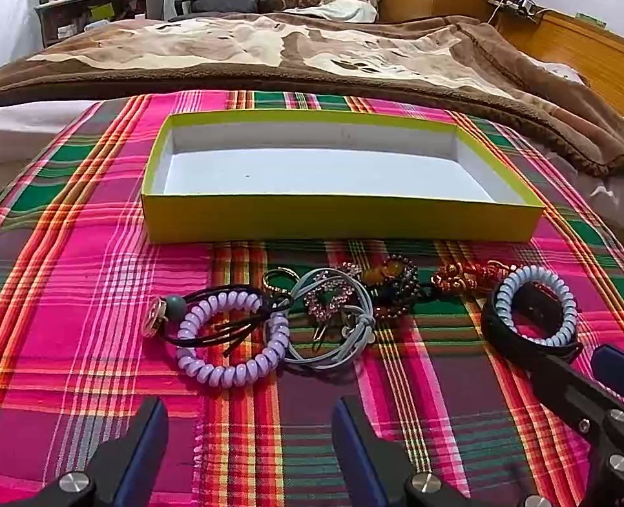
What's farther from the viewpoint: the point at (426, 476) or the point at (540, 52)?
The point at (540, 52).
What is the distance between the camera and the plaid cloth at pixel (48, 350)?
15.6cm.
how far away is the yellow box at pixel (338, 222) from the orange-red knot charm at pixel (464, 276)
8.2cm.
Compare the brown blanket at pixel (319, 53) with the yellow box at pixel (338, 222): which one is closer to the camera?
The yellow box.
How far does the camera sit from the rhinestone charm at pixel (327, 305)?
19.1cm.
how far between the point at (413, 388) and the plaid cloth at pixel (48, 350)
17.5cm.
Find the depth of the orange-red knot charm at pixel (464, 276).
22.6cm.
